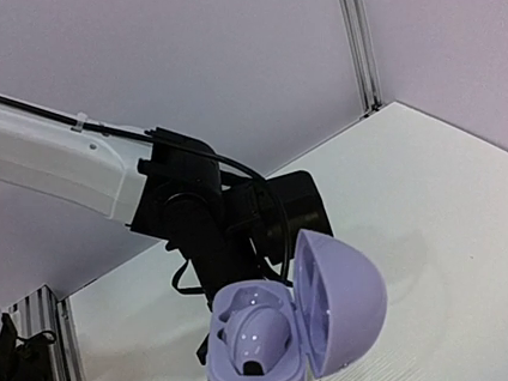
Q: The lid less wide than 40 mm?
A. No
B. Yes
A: B. Yes
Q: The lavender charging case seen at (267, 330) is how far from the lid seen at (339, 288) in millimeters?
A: 17 mm
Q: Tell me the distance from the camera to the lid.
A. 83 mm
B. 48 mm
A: A. 83 mm
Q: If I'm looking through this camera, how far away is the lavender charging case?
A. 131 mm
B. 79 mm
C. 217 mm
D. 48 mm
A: B. 79 mm
